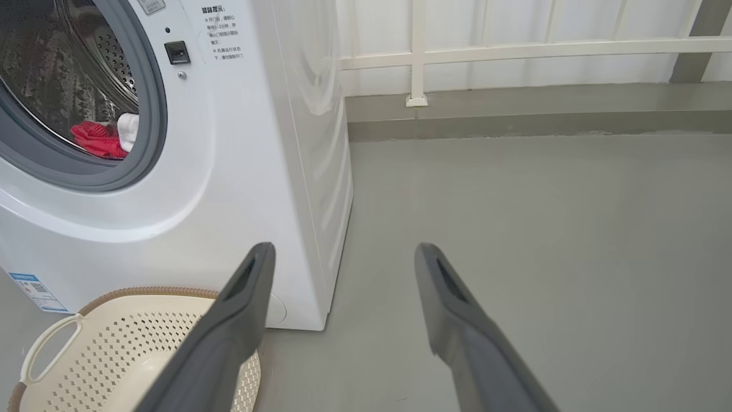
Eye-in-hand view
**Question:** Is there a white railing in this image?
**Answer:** Yes.

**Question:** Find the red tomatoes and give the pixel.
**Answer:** I'd need a view that shows the red tomatoes, and this one doesn't.

